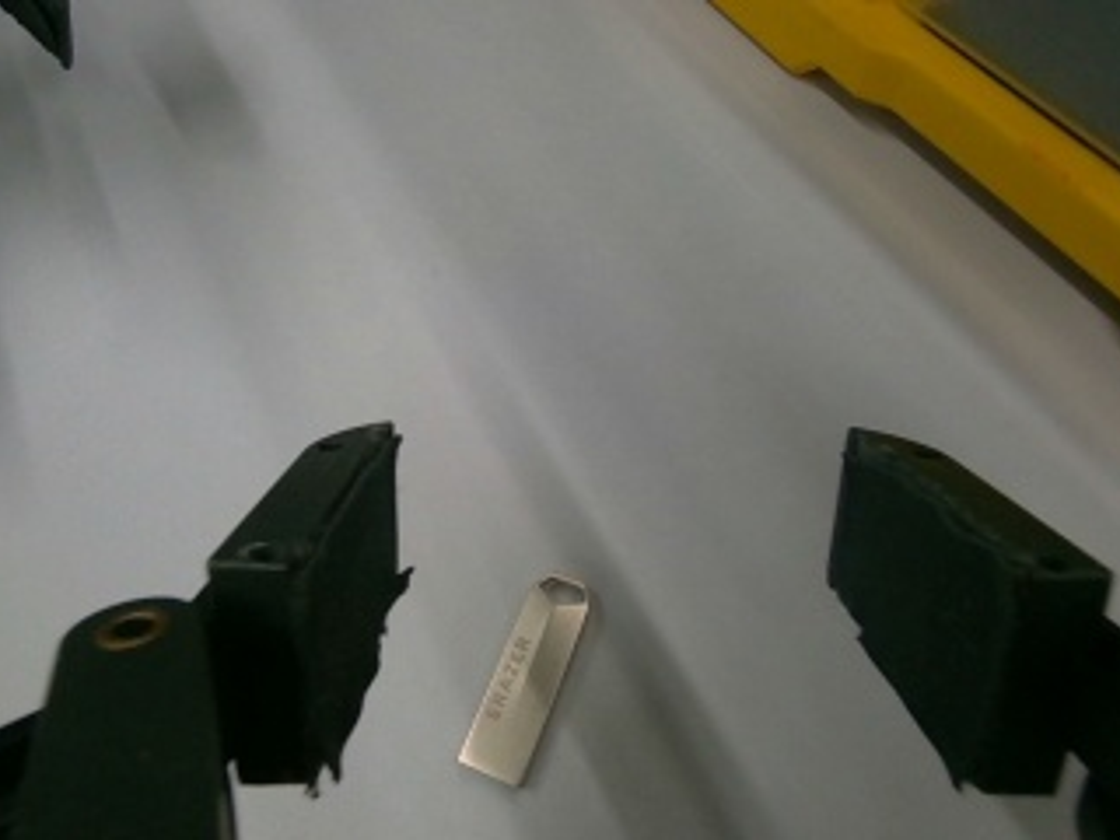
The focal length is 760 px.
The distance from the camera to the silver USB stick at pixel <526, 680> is 142 millimeters.
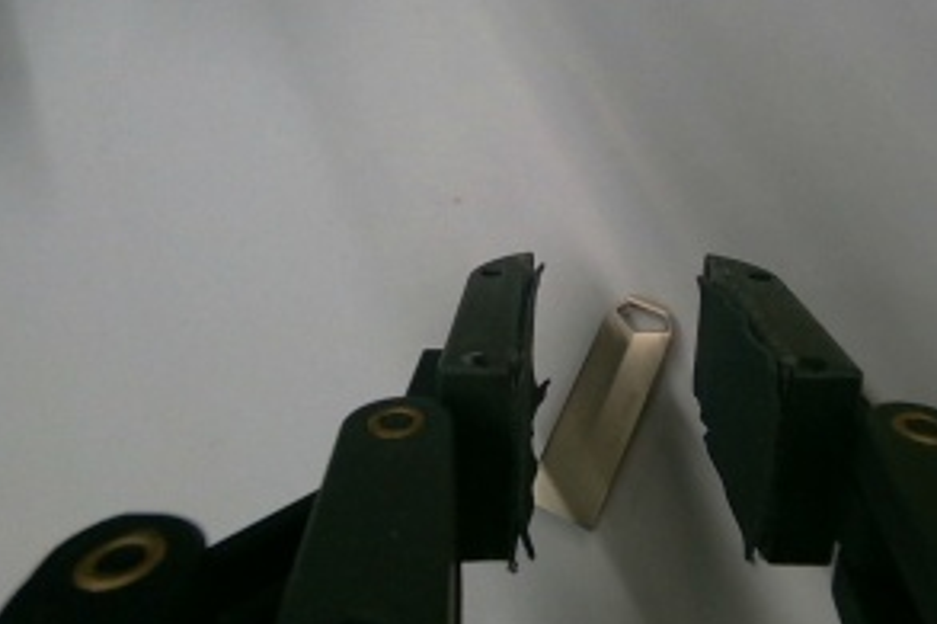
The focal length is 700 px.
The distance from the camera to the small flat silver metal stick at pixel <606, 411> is 114 millimeters.
